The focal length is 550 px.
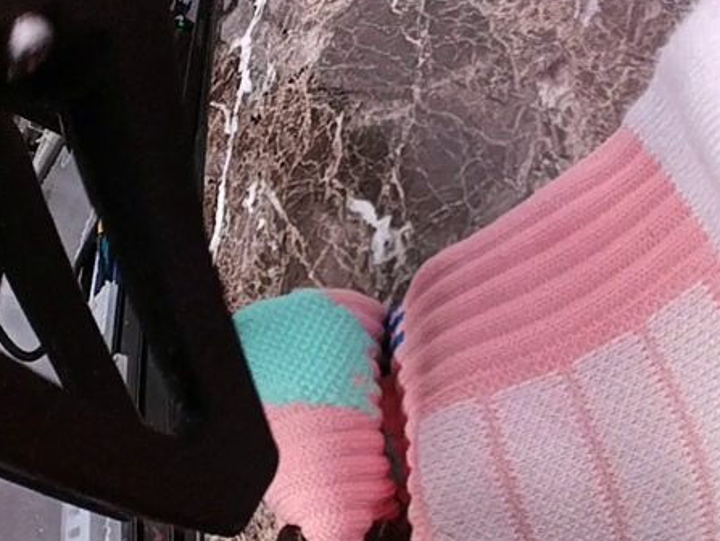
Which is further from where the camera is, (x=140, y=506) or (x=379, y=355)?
(x=379, y=355)

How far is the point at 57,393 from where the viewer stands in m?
0.05

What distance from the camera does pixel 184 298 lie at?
6.1 centimetres

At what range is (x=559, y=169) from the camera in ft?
0.35

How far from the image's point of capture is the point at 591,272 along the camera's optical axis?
0.08 m

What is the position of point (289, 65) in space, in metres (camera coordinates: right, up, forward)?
(-0.028, 0.083, 0.211)

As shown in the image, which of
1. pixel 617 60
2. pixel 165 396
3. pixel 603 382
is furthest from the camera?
pixel 165 396

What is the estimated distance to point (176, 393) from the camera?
0.07 meters

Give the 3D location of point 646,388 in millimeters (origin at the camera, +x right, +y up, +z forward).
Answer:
(41, -17, 70)

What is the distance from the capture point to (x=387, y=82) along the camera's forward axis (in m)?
0.16

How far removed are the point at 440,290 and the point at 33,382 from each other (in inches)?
2.98

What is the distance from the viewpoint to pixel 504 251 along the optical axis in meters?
0.10

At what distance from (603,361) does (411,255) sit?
2.35 inches

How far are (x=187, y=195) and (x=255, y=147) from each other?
0.493 ft

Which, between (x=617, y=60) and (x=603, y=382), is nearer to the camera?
(x=603, y=382)

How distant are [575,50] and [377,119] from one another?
0.06 m

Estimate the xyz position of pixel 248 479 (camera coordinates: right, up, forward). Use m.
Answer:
(-0.014, -0.027, 0.066)

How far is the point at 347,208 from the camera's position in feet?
0.50

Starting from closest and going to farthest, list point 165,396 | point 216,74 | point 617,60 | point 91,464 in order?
point 91,464 < point 617,60 < point 165,396 < point 216,74

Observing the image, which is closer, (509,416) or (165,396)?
(509,416)

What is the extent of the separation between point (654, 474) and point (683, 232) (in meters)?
0.03

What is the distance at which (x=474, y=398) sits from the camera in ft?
0.29

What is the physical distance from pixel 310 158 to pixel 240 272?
0.145ft
